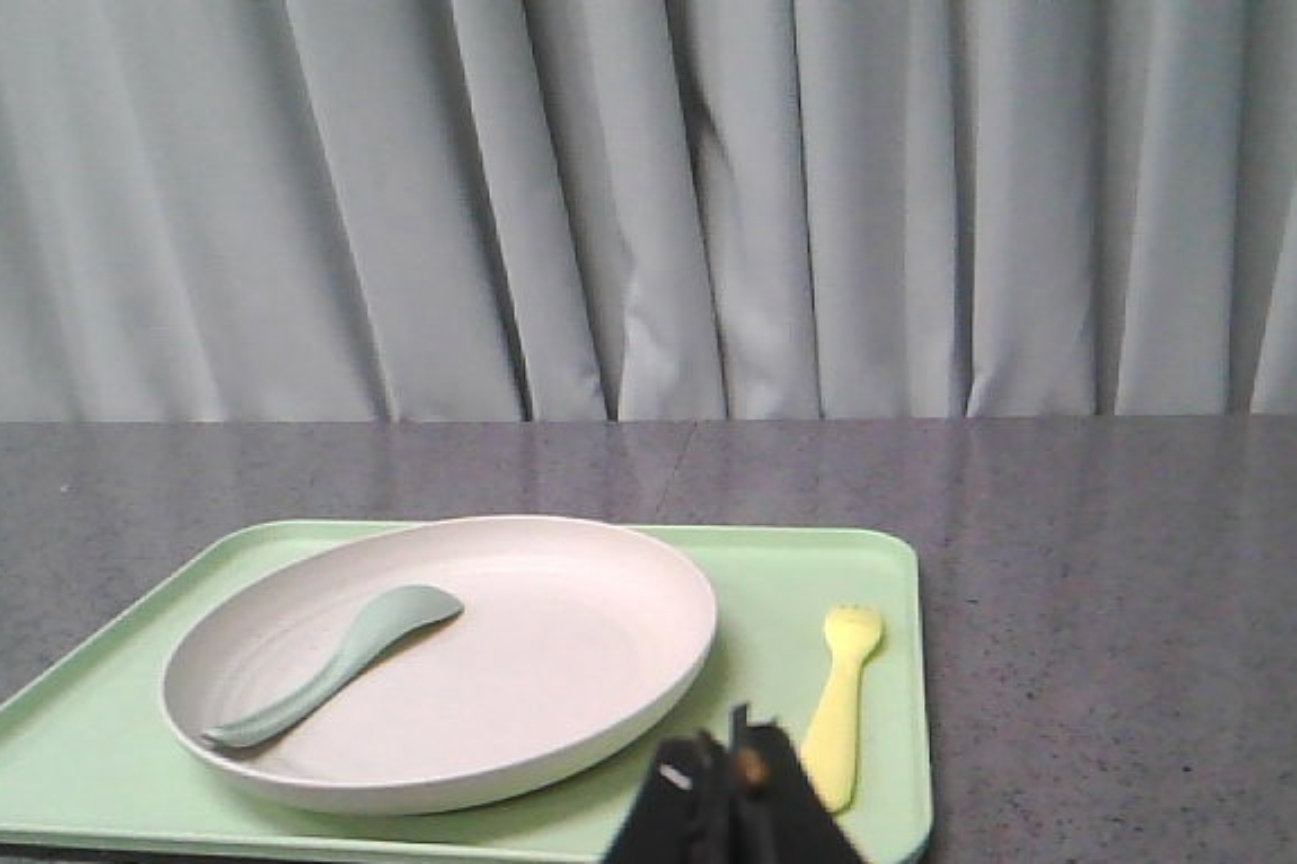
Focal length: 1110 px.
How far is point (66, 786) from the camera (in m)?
0.429
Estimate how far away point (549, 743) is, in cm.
43.5
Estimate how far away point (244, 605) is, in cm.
50.7
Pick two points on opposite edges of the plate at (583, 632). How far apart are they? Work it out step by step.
True size: about 21.6 cm
Edge pixels: (170, 720), (716, 611)
Apparent size = sqrt((716 - 170)^2 + (720 - 611)^2) = 557 px
